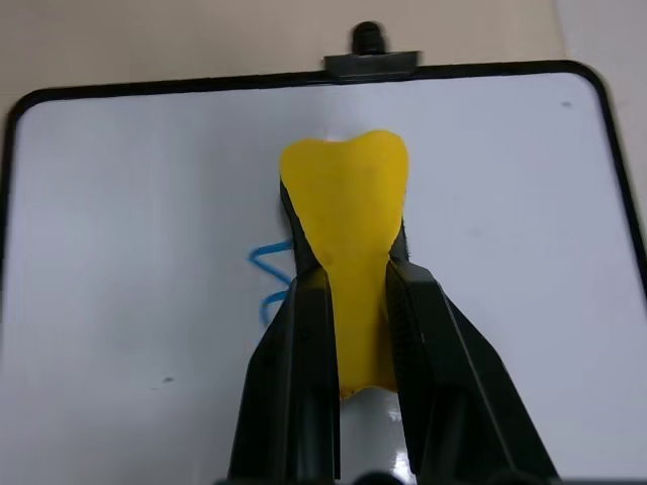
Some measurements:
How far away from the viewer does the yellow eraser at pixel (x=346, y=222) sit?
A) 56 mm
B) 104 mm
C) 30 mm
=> B
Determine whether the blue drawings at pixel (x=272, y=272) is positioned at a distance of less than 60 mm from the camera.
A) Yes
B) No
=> B
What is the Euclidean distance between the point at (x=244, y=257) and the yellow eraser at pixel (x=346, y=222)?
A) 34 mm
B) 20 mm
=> A
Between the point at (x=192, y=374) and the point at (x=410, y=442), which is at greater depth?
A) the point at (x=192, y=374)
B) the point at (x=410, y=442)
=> A
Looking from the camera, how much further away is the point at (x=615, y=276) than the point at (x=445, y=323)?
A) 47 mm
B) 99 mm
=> A
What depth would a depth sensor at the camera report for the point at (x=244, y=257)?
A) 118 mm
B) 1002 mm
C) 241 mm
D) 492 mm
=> A
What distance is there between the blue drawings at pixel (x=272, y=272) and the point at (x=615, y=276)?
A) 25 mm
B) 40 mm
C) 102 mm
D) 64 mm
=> C
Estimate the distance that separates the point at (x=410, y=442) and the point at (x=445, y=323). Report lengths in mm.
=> 24 mm
